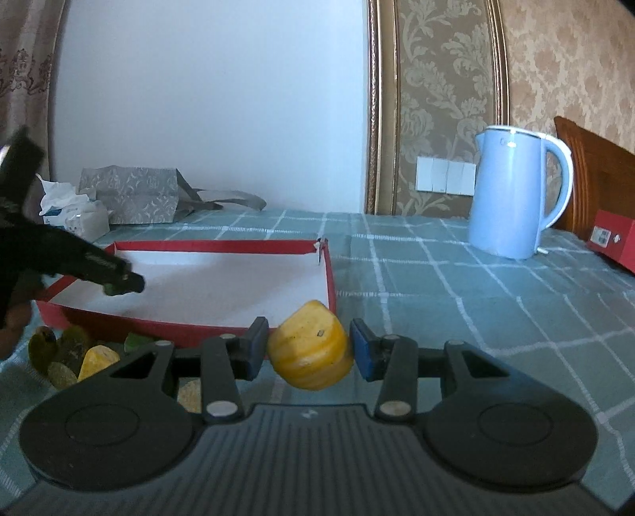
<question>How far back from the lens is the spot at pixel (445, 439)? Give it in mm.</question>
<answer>44 millimetres</answer>
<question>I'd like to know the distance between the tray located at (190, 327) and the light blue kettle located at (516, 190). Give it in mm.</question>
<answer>524 millimetres</answer>
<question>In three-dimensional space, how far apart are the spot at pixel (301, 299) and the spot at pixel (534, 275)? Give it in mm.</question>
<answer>373 millimetres</answer>
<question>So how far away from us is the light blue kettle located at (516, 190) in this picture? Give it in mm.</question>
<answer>416 millimetres</answer>
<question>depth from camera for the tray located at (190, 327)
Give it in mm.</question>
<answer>211 millimetres</answer>
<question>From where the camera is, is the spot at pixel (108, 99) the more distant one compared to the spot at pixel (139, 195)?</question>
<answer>Yes</answer>
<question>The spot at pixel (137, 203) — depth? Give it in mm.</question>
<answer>565 millimetres</answer>
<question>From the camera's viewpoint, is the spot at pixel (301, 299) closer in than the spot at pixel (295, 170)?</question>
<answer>Yes</answer>
